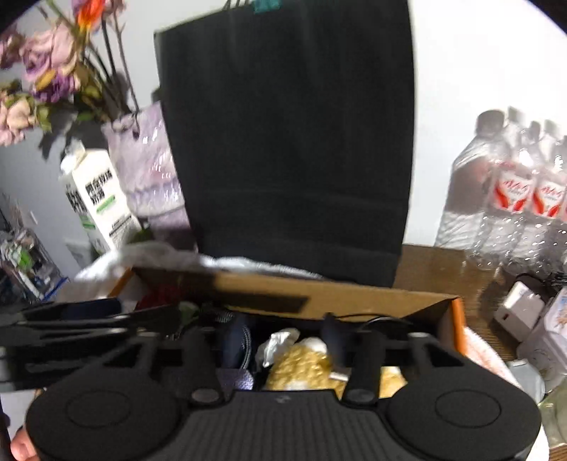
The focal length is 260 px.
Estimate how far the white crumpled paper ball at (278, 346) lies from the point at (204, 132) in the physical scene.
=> About 21.9 cm apart.
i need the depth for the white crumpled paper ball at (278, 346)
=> 18.3 cm from the camera.
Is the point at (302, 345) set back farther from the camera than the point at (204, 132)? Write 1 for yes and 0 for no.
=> 0
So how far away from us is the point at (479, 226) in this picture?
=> 30.9 cm from the camera.
